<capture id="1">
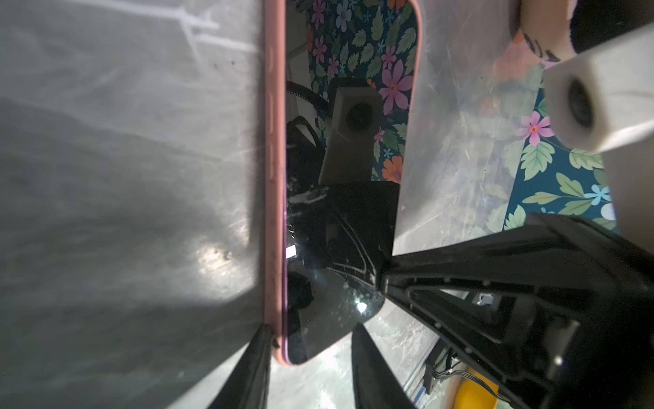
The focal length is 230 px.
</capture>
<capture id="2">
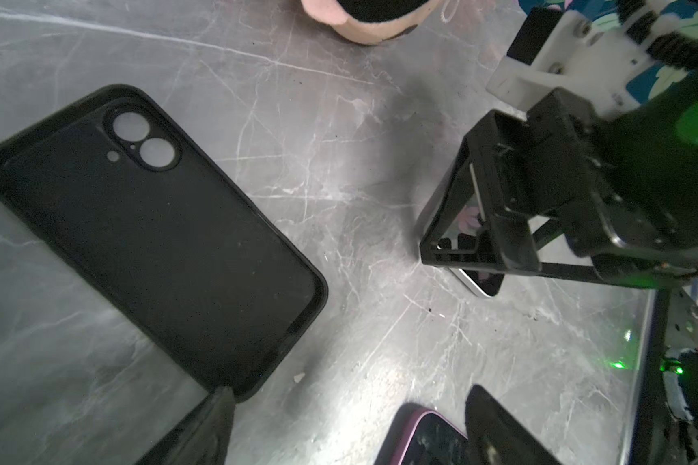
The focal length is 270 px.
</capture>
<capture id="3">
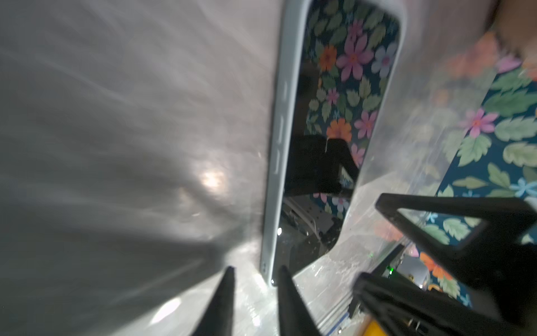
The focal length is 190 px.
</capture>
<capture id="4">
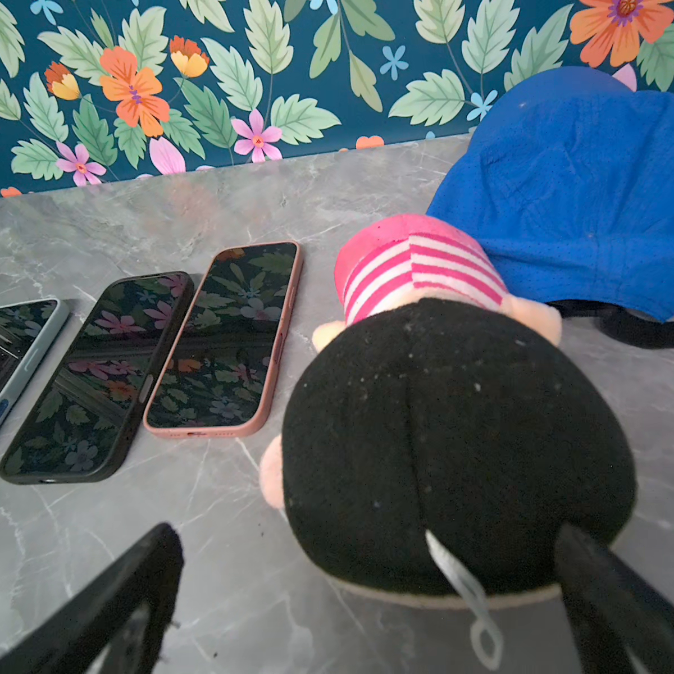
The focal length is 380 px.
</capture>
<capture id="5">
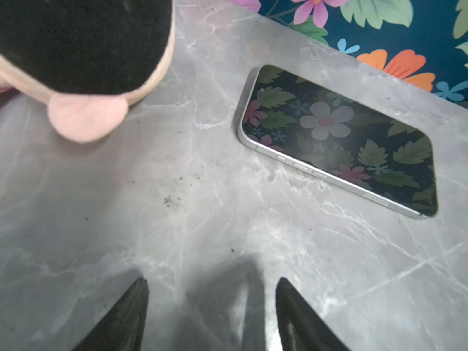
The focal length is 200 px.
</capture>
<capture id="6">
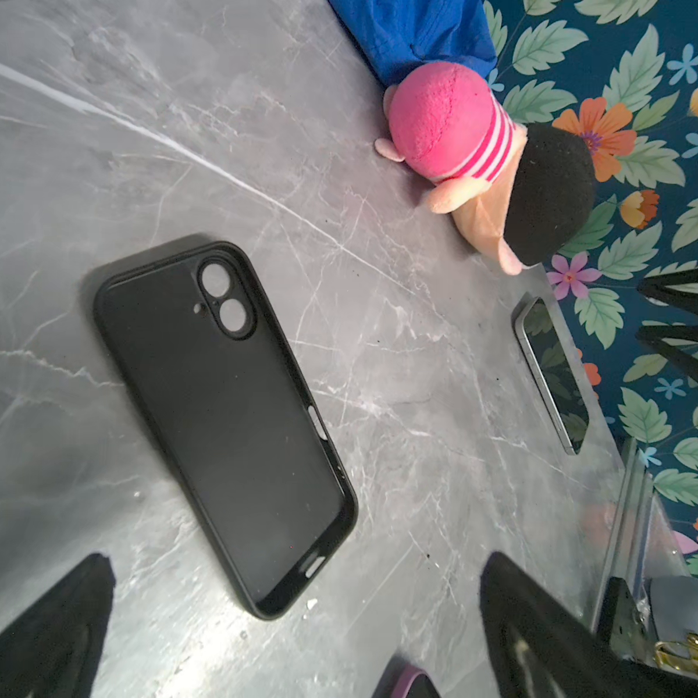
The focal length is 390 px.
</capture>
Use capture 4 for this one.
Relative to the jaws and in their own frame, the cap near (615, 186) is 16.8 centimetres right, 5.4 centimetres up and 19.3 centimetres forward.
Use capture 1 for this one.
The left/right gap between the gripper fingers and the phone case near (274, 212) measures 1.4 centimetres left.
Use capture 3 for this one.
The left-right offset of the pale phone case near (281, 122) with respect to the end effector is 1.1 centimetres right.
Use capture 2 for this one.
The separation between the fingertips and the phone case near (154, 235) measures 12.1 centimetres.
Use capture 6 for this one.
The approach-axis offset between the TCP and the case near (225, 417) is 8.7 centimetres.
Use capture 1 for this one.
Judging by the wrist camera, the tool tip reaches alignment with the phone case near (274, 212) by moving up.
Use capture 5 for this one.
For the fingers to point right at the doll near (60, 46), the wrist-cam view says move up.
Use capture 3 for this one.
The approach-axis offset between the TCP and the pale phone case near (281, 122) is 2.2 centimetres.
